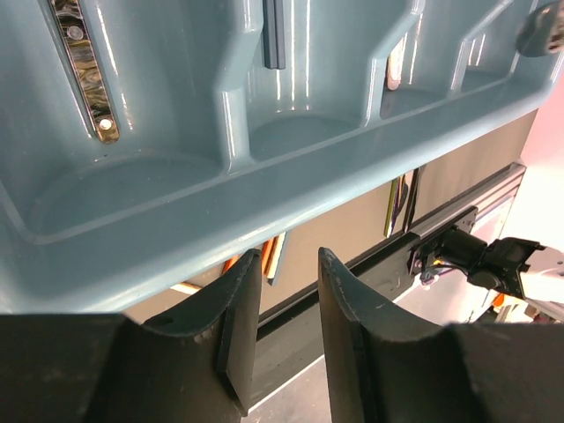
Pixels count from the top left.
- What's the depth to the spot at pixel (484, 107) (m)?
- 0.322 m.
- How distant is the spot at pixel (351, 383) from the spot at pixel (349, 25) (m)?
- 0.237 m.
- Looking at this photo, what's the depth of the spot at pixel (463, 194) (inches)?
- 23.8 in.
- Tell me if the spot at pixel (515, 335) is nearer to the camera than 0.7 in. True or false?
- False.
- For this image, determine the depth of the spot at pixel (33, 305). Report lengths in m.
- 0.129 m.
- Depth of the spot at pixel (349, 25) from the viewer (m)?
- 0.235 m.
